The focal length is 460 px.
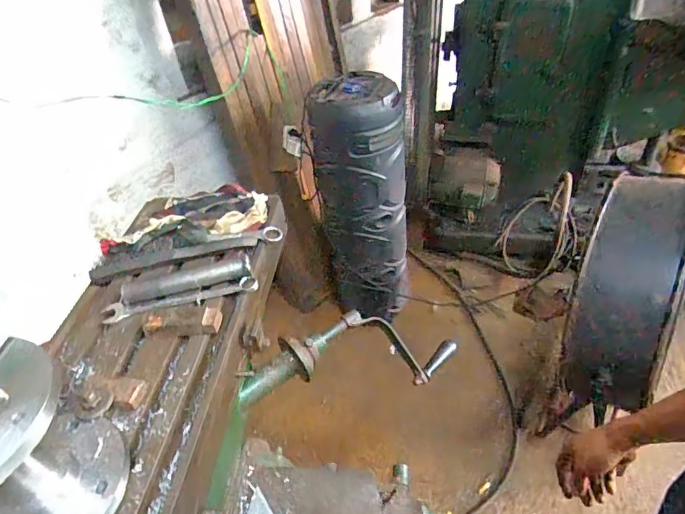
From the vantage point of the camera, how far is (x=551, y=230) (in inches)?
76.73

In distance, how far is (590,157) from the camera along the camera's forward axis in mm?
1963

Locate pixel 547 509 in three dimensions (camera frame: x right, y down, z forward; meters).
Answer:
(0.571, 0.704, 1.284)

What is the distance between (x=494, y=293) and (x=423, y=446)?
751 millimetres

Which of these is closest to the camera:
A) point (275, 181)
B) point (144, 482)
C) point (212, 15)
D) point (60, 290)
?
point (144, 482)

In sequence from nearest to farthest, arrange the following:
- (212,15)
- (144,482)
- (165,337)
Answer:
(144,482), (165,337), (212,15)

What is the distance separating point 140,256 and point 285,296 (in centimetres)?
104.0

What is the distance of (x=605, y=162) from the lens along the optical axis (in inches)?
83.44

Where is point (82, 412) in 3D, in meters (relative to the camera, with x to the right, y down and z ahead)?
(-0.297, 0.179, 0.527)

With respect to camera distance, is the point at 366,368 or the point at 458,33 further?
the point at 458,33

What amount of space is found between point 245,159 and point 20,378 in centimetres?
135.2

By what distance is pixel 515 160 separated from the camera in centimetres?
182.2

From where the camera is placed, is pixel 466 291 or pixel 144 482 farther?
pixel 466 291

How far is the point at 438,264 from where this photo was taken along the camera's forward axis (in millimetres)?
1996

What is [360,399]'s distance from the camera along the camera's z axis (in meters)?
1.577

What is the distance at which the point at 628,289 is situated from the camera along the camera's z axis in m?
1.155

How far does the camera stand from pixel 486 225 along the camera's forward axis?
195.0 cm

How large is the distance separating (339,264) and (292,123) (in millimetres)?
504

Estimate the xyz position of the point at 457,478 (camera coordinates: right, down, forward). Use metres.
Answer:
(0.340, 0.653, 1.357)

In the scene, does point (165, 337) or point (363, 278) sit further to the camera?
point (363, 278)

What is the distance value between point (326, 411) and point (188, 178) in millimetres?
961

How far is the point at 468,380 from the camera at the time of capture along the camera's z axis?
1.576 m

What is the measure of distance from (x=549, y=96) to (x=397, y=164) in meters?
0.968
